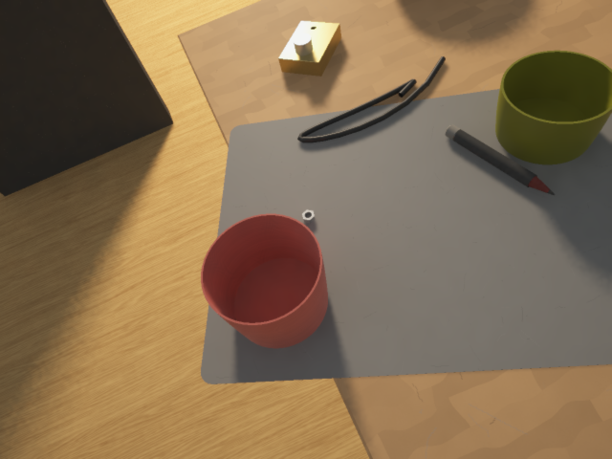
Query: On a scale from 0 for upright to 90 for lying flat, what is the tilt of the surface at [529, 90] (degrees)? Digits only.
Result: 6
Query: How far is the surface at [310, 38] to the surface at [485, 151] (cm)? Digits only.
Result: 22.0
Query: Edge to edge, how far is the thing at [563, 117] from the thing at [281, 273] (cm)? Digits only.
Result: 18.6
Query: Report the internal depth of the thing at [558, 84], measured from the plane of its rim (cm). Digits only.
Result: 4.6
